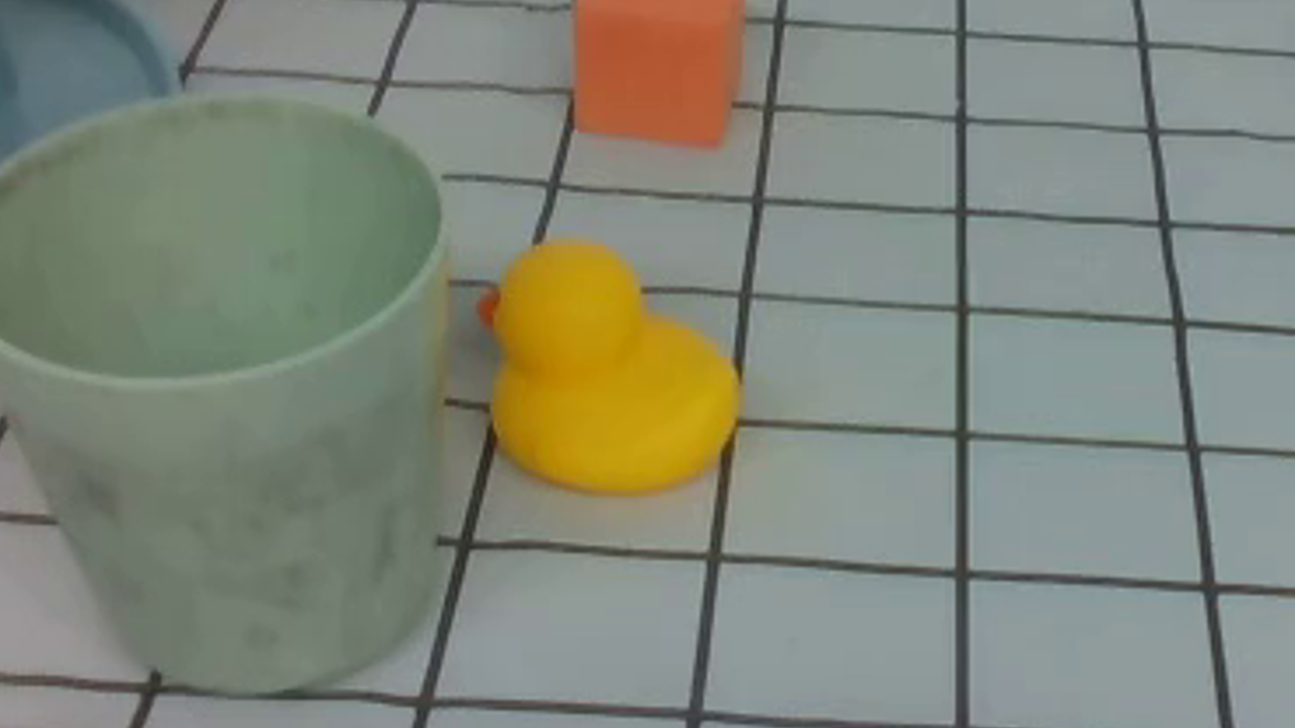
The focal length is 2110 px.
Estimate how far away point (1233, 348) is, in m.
0.46
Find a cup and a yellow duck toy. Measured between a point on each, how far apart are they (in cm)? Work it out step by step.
Cup: at (197, 288), depth: about 38.5 cm
Yellow duck toy: at (617, 400), depth: about 41.0 cm
Difference in the image plane: about 7.6 cm
Depth difference = 41.0 - 38.5 = 2.5 cm
Distance = sqrt(difference in the image plane^2 + depth difference^2) = sqrt(7.6^2 + 2.5^2) = 8.0 cm
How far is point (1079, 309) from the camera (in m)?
0.47
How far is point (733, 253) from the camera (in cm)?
47.8
